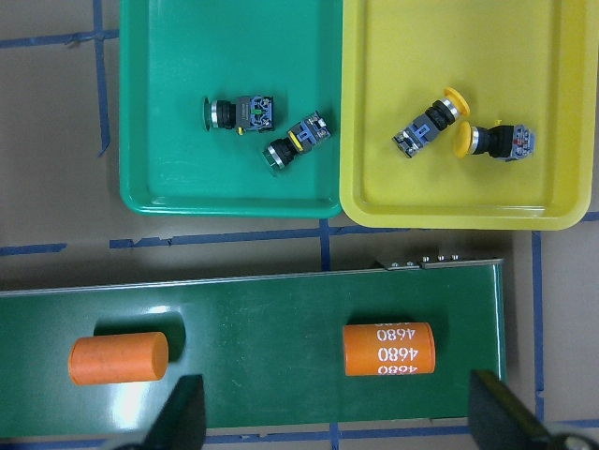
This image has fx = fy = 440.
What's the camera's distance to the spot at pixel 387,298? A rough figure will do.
About 429 millimetres.
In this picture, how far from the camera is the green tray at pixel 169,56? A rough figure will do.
About 489 millimetres.
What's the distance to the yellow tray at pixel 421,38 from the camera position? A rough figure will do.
About 479 millimetres.
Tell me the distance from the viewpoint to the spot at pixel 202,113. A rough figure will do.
About 492 millimetres.
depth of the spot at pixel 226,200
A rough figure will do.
About 492 millimetres.
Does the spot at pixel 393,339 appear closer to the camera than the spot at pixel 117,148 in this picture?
Yep.
